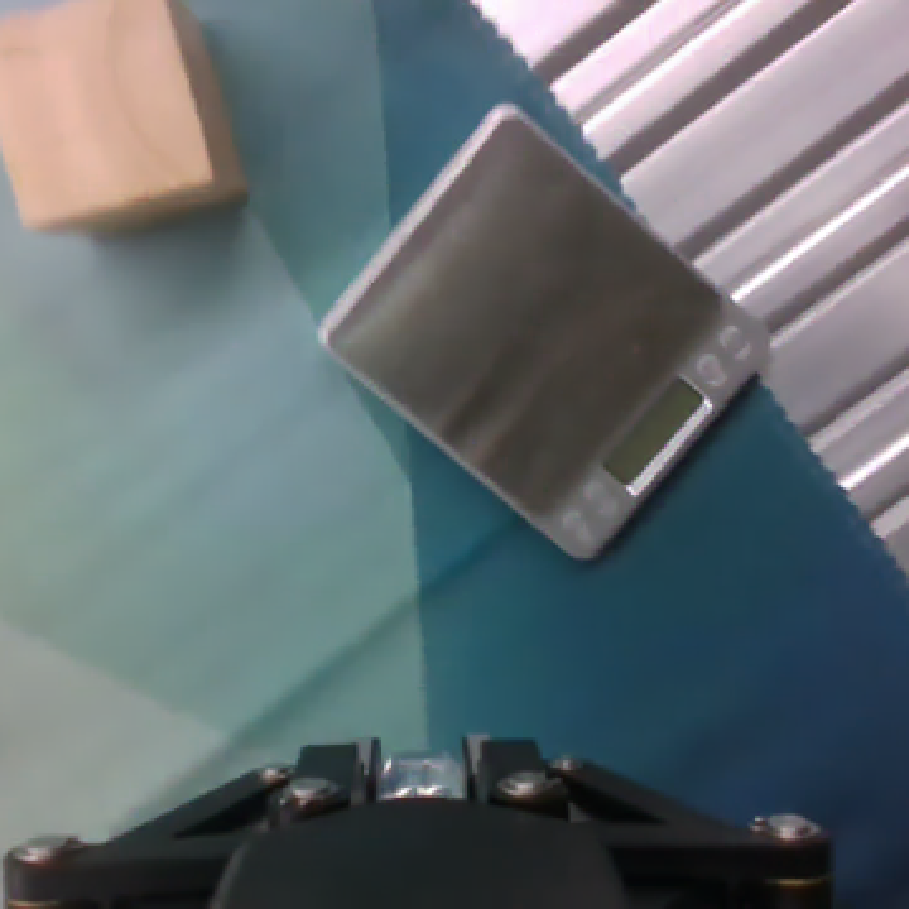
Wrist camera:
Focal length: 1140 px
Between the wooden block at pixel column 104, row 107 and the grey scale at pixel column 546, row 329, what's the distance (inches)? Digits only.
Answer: 6.2
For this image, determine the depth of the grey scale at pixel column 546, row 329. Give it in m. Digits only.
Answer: 0.391
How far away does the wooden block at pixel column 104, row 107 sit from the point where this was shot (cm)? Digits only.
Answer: 33.8
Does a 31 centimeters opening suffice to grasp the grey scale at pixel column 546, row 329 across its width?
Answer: Yes.
